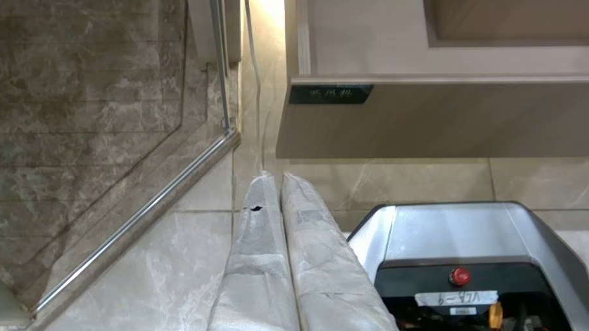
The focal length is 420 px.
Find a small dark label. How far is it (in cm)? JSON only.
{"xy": [331, 94], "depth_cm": 50.8}
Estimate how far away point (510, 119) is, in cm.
57.2
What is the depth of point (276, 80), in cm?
100.5
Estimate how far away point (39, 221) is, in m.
0.901
